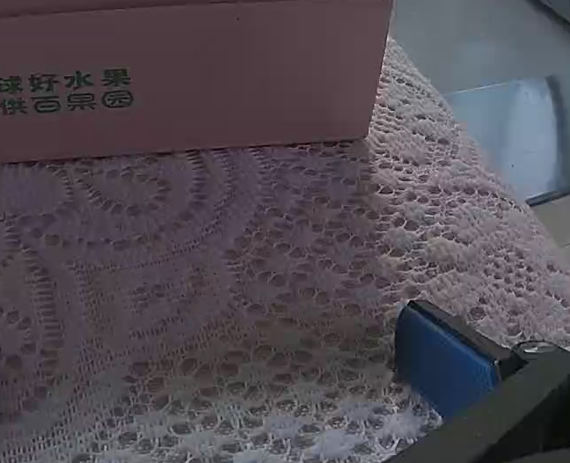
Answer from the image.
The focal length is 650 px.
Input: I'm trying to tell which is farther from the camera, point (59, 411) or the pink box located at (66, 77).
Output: That's the pink box located at (66, 77).
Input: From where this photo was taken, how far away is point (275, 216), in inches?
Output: The depth is 7.3 in.
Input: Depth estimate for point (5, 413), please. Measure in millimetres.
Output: Maybe 132 mm.
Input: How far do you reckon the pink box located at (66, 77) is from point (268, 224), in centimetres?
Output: About 6.9 cm apart.
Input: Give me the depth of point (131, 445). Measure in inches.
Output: Looks like 5.2 in.
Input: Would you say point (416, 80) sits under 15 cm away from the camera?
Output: Nope.
